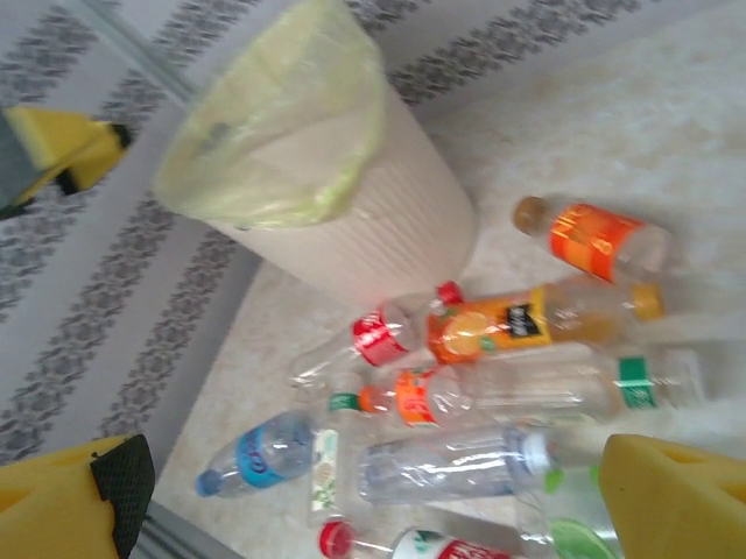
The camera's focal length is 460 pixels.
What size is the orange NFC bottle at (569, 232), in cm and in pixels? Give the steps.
Real size ≈ 15.0 cm
Edge pixels: (514, 214), (665, 264)
Size in pixels = √((665 − 514)² + (264 − 214)²) = 159 px
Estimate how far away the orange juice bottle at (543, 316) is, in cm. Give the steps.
Real size ≈ 19.8 cm
Edge pixels: (428, 331), (661, 301)
Size in pixels = √((661 − 428)² + (331 − 301)²) = 235 px
Depth = focal length × real size / size in pixels = 460 × 19.8 / 235 = 38.8 cm
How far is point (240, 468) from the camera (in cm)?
52.0
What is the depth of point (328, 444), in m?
0.46
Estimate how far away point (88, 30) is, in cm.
78.0
